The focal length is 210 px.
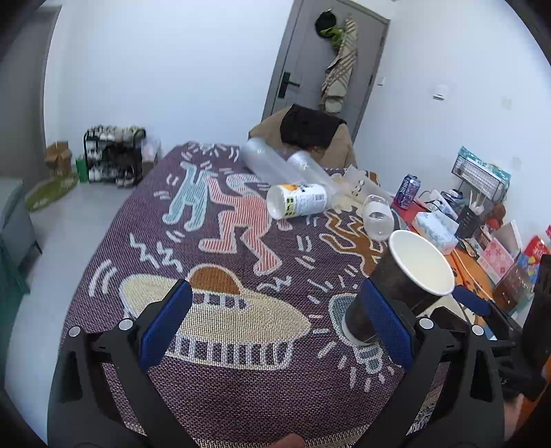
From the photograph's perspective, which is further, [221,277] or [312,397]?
[221,277]

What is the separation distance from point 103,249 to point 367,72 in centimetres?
212.7

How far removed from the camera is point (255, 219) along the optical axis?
1.258 feet

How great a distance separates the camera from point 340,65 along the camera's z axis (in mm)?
1296

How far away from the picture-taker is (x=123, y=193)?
1484 millimetres

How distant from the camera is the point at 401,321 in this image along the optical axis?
71 mm

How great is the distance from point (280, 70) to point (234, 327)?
179.1cm

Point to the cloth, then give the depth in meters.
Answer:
(224, 396), 0.144 meters

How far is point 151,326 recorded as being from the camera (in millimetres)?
67

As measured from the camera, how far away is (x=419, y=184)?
22.95 inches

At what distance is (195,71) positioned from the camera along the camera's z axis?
4.291 ft

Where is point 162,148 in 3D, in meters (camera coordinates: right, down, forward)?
(-1.024, -0.659, 1.642)

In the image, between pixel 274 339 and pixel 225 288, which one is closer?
pixel 274 339

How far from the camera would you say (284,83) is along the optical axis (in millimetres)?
1476

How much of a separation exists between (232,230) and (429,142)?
128.4 centimetres

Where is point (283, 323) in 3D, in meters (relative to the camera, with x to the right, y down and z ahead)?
(0.010, 0.121, 0.230)

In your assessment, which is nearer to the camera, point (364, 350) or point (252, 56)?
point (364, 350)

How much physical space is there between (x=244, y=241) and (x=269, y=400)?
233mm
